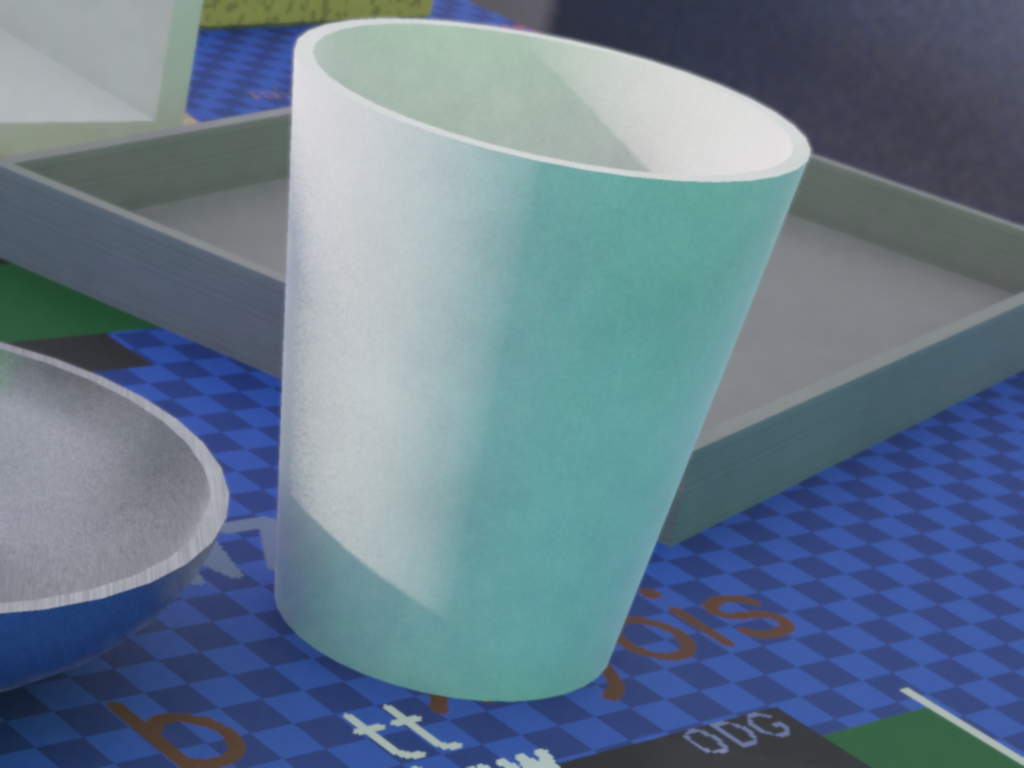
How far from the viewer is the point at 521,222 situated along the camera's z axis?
41.6 cm

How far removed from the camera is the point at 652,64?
0.489 m

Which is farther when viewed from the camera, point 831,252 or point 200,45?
point 200,45

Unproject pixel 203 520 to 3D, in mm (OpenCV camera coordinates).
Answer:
(-50, 22, 434)

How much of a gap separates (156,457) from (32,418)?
29mm

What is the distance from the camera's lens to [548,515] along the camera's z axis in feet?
1.450

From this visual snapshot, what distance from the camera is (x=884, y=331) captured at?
0.693 metres

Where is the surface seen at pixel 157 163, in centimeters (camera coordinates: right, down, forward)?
(-8.8, -5.5, 66.4)

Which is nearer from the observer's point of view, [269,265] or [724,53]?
[269,265]

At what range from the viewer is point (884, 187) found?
76.5cm

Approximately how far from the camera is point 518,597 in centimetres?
44.9

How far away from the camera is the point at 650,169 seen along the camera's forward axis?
0.490m

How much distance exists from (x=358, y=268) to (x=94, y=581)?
0.072m

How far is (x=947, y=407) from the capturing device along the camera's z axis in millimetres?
654

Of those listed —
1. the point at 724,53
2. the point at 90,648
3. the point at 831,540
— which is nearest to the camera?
the point at 90,648

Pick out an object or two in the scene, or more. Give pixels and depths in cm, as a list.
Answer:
- cup [501, 339]: 42.5 cm

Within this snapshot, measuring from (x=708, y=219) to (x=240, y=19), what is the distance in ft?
1.537

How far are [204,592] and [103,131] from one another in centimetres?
25.7
